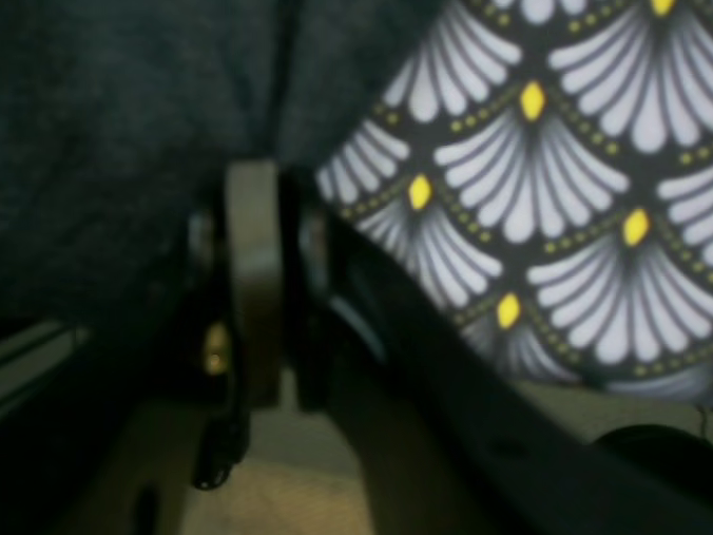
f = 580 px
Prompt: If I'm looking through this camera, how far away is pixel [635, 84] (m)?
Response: 0.095 meters

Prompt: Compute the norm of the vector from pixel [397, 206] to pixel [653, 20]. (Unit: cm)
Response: 4.7 centimeters

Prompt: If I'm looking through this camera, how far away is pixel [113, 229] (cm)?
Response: 10.9 centimeters

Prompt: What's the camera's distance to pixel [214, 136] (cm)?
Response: 10.3 centimeters

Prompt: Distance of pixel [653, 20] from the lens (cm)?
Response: 9.3 centimeters

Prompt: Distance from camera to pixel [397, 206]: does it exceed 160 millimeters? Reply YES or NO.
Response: NO

